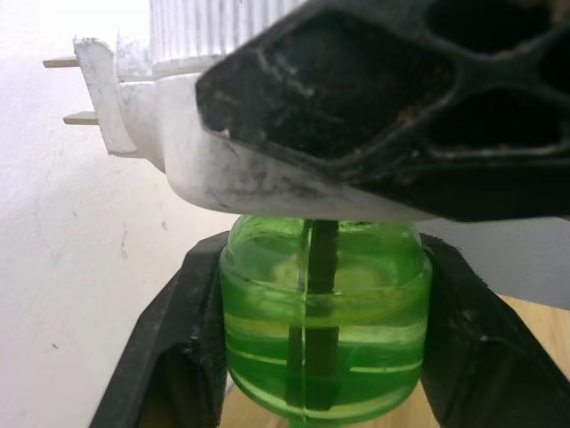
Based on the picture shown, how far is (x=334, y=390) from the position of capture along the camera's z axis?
63mm

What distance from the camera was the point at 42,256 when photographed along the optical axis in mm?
221

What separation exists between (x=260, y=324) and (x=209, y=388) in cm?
1.4

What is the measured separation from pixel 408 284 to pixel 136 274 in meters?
0.269

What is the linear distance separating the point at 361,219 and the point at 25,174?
22.9 cm

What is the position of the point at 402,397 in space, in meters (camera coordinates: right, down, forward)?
(0.022, 0.035, 0.066)

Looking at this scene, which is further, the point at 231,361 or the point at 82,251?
the point at 82,251

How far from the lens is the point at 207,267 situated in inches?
2.73

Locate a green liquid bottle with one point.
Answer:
(325, 331)

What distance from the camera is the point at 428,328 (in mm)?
67

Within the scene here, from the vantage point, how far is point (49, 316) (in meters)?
0.229

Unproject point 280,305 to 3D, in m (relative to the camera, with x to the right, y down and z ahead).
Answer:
(-0.001, 0.016, 0.062)

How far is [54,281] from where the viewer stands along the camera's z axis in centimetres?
23.0

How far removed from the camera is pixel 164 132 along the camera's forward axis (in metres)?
0.057

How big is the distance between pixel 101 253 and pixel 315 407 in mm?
240

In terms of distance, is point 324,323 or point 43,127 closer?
point 324,323

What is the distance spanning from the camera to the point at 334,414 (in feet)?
0.212
